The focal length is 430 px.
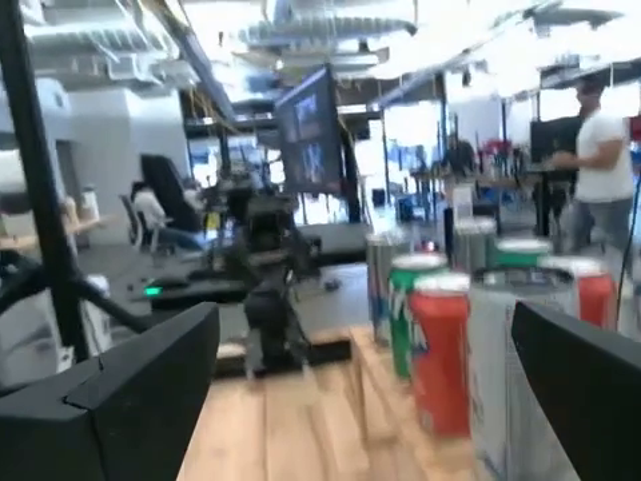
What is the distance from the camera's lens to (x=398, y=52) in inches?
191.63

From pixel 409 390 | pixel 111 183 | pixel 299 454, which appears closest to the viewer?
pixel 409 390

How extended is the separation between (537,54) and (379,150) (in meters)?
1.976

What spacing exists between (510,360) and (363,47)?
203.35 inches

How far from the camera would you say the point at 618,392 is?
72 mm

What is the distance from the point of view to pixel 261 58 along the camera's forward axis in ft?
16.238

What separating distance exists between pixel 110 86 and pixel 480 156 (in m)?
4.128

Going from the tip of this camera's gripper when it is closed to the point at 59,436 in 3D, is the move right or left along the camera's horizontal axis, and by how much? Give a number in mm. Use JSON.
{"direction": "left", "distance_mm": 46}

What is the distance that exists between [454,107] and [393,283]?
5019mm

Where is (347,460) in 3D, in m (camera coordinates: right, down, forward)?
(0.037, 0.295, 0.581)

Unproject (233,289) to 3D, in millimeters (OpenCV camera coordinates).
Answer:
(-254, 142, 1280)

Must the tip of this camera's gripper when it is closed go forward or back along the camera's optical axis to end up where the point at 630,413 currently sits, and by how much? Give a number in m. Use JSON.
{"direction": "back", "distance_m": 0.040}

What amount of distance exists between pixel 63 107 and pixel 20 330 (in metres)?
2.731

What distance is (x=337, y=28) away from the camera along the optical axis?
14.907 feet

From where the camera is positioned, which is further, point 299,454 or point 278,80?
point 278,80

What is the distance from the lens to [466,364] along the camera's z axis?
1.067 feet

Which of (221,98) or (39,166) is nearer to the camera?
(39,166)

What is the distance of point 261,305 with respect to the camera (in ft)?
2.722

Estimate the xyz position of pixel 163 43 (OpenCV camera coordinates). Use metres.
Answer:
(-1.609, -2.024, 4.514)

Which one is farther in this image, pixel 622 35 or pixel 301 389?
pixel 622 35

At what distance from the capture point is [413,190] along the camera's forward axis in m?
4.960

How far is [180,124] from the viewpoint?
4.944m

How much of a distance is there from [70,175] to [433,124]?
4.024 metres

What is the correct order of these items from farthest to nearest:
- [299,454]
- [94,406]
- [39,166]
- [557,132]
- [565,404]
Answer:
1. [557,132]
2. [39,166]
3. [299,454]
4. [565,404]
5. [94,406]

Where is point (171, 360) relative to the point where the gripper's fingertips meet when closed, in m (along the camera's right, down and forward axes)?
(-0.041, 0.003, -0.027)

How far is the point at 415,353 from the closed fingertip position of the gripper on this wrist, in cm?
25.5

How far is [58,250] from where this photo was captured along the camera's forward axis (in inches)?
29.92
